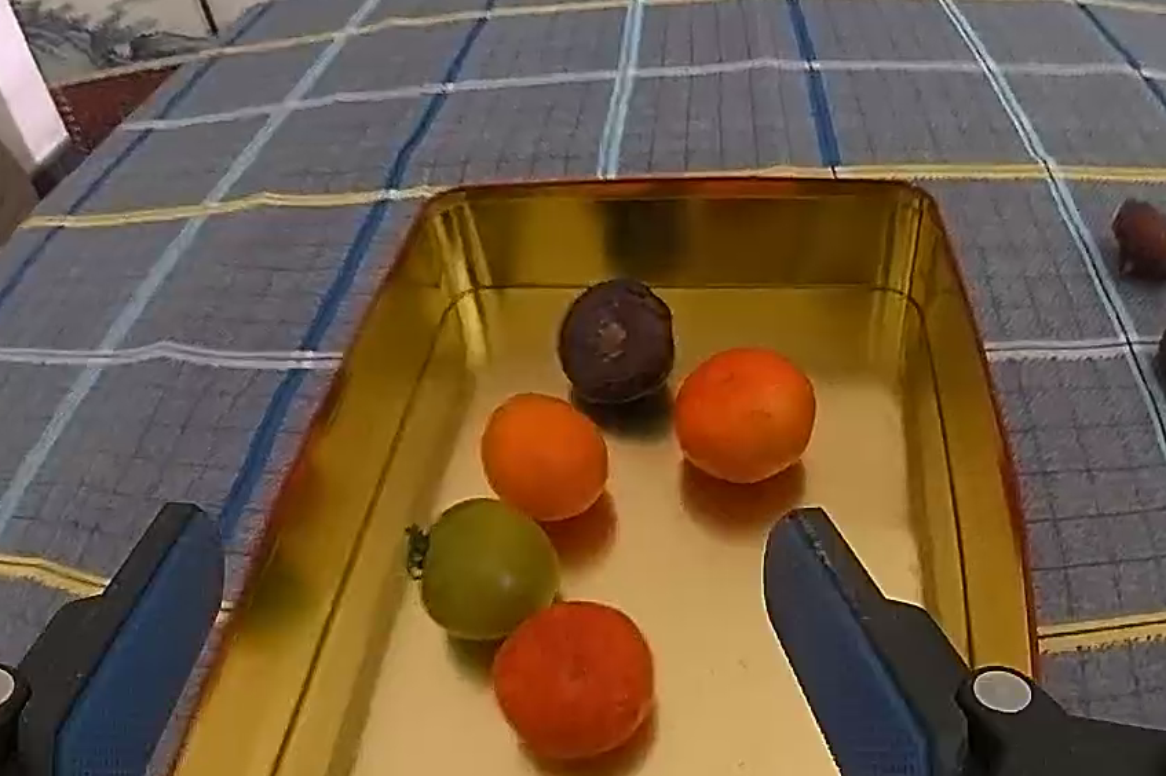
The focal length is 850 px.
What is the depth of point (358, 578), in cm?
23.3
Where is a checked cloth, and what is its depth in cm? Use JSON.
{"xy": [237, 237], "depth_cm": 39.7}
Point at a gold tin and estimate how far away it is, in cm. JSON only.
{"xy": [965, 319], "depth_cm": 20.8}
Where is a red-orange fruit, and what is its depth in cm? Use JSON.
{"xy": [570, 679], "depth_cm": 17.2}
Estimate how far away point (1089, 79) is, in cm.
37.1
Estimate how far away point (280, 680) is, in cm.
19.2
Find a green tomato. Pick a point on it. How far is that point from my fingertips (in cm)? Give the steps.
Where the fingertips would meet: pixel (488, 507), depth ~ 13.1 cm
Green tomato: pixel (489, 570), depth ~ 19.9 cm
Forward = object depth - fingertip depth = 19.9 - 13.1 = 6.8 cm
Right of the fingertips ~ 0.0 cm
Down from the fingertips ~ 3.5 cm
Straight-line distance = sqrt(forward**2 + right**2 + down**2) = sqrt(6.8**2 + 0.0**2 + 3.5**2) = 7.6 cm
